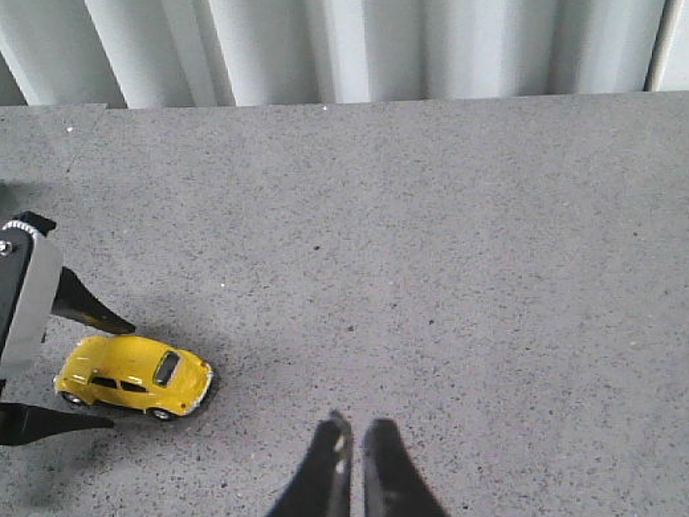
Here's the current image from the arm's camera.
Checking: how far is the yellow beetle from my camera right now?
16.9 inches
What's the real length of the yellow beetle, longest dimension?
4.0 inches
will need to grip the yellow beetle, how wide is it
1.9 inches
